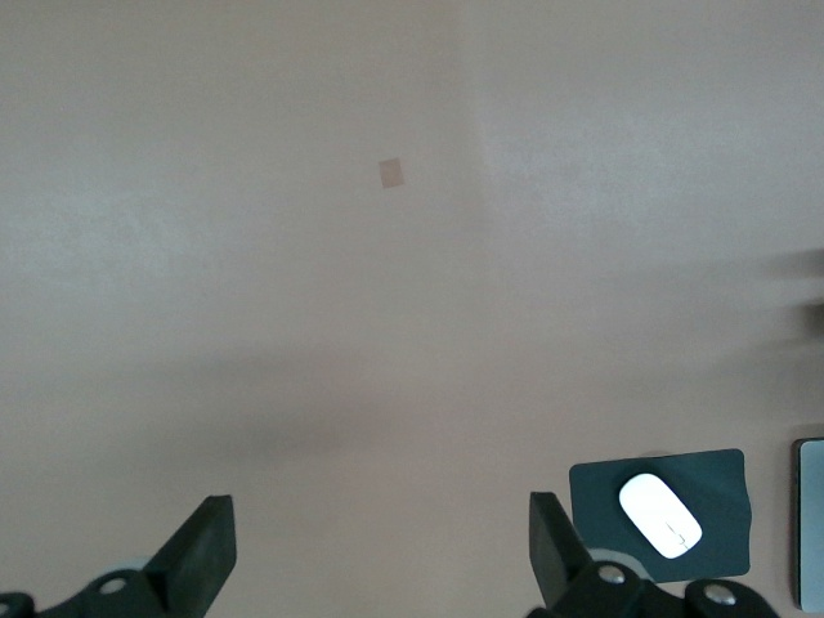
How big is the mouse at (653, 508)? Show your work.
Physical span ≈ 10.7 cm
Opposite edges: (629, 480), (689, 549)
Apparent span = √((689 − 629)² + (549 − 480)²) = 91 px
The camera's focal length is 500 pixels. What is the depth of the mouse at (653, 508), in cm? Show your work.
Depth = focal length × physical span ÷ apparent span = 500 × 10.7 ÷ 91 = 58.8 cm
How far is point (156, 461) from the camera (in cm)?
59.0
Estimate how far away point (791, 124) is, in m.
0.53
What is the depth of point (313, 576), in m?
0.60
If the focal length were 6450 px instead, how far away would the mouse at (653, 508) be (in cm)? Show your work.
Depth = focal length × physical span ÷ apparent span = 6450 × 10.7 ÷ 91 = 758.4 cm
